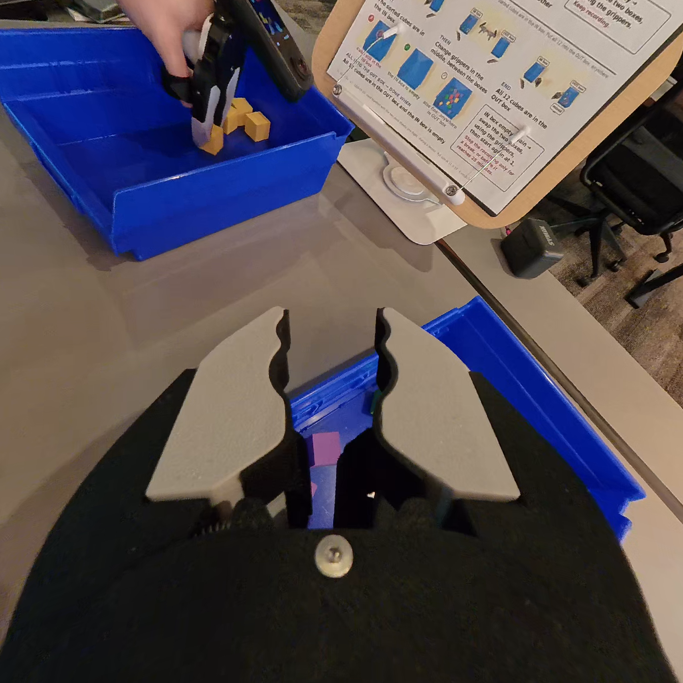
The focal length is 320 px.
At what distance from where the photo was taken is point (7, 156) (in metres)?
0.333

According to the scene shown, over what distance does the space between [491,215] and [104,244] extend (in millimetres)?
425

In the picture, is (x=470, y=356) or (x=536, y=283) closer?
(x=470, y=356)

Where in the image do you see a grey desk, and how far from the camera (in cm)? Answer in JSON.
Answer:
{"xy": [74, 344], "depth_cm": 27.8}

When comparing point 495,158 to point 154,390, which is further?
point 495,158

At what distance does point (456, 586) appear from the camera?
0.158 feet

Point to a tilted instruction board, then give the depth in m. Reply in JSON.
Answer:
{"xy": [503, 74], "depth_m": 0.339}

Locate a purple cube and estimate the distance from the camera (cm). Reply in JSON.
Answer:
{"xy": [325, 447], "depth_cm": 28.3}

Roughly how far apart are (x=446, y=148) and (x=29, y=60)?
0.433 meters

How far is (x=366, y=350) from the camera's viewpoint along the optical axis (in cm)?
37.2

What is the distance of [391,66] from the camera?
37.5 centimetres

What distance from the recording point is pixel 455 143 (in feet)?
1.215

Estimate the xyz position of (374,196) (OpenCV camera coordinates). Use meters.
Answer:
(0.049, -0.226, 0.493)

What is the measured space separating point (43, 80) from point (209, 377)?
0.443m

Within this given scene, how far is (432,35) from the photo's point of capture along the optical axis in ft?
1.160

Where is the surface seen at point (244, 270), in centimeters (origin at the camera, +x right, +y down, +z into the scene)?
(-11.2, -8.3, 36.6)

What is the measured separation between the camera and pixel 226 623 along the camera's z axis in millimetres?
44

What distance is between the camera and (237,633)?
0.043 metres

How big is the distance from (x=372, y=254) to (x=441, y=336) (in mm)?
156

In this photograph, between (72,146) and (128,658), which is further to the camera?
(72,146)
